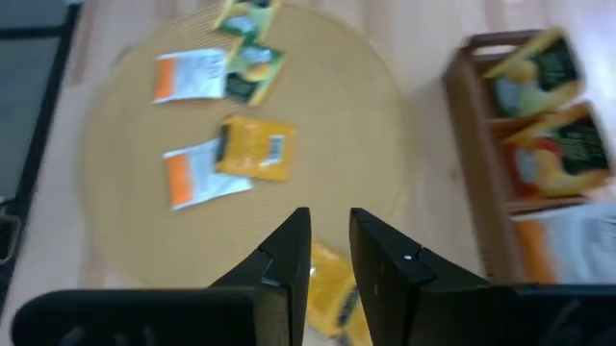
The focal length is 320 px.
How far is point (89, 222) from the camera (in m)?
0.321
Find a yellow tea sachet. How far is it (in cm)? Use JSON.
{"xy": [257, 140], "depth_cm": 33.3}
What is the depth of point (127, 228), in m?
0.317
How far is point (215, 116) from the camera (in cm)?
34.9
